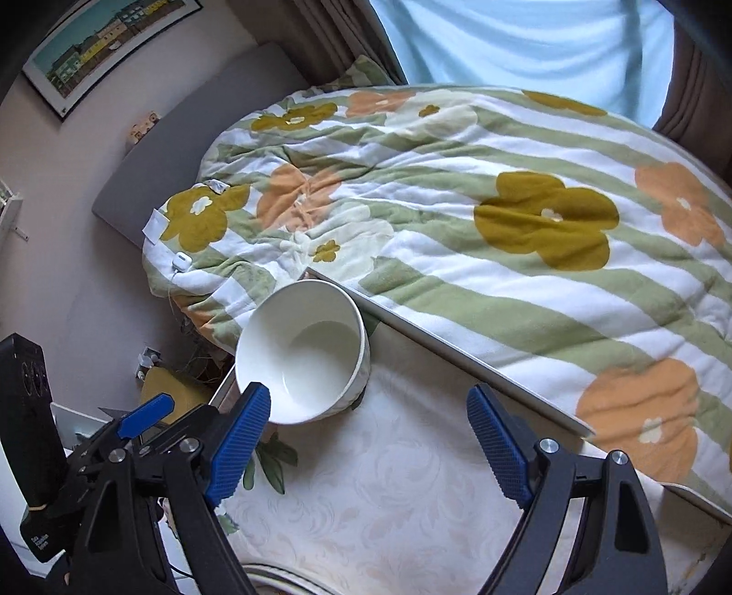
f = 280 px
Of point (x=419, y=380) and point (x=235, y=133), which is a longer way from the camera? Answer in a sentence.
Depth comparison of point (x=419, y=380) and point (x=235, y=133): the farther is point (x=235, y=133).
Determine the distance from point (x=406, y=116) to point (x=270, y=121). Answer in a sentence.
The Euclidean distance from point (x=406, y=116) to point (x=270, y=121) measures 0.487 metres.
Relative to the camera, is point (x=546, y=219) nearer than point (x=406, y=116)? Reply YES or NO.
YES.
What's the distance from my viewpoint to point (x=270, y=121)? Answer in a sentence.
Relative to the camera, point (x=270, y=121) sits at a depth of 0.786 metres.
